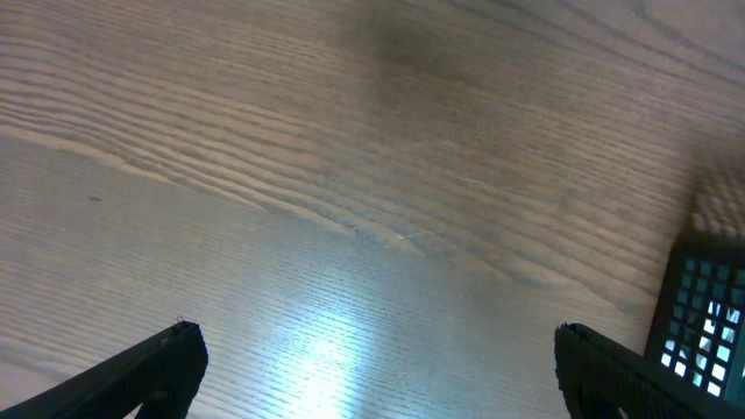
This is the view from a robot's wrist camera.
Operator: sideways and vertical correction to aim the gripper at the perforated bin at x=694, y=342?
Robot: right by 9.2 inches, then down by 5.3 inches
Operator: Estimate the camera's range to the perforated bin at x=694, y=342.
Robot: 10.8 inches
